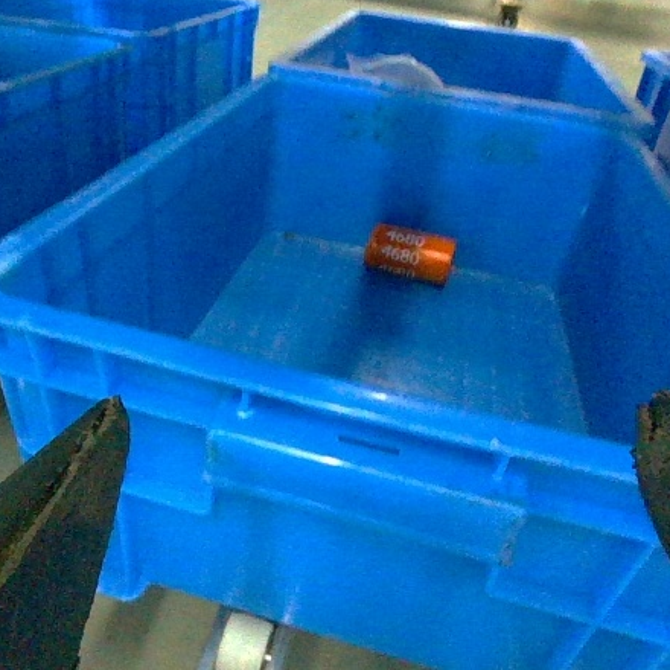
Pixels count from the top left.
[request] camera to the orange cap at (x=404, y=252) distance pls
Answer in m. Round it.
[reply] The orange cap at (x=404, y=252) sits about 0.57 meters away.
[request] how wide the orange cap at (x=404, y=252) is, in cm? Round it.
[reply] 4 centimeters wide.
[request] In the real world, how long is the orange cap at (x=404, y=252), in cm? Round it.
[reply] Probably 8 centimeters.
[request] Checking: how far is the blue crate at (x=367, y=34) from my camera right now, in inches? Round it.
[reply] Its depth is about 34 inches.
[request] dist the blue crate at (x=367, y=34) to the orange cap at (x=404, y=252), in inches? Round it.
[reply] roughly 18 inches
